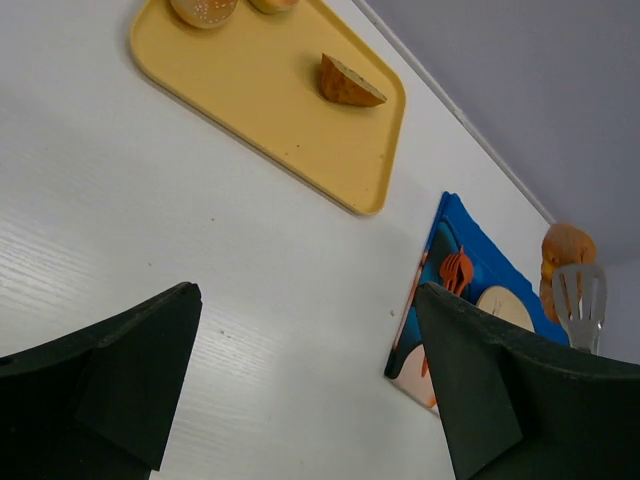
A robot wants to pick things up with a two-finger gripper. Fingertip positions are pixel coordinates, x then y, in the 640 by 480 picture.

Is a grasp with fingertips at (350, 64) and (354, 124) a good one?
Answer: Yes

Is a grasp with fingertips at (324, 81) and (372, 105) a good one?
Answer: No

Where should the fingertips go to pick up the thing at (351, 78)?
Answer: [[337, 119], [346, 60]]

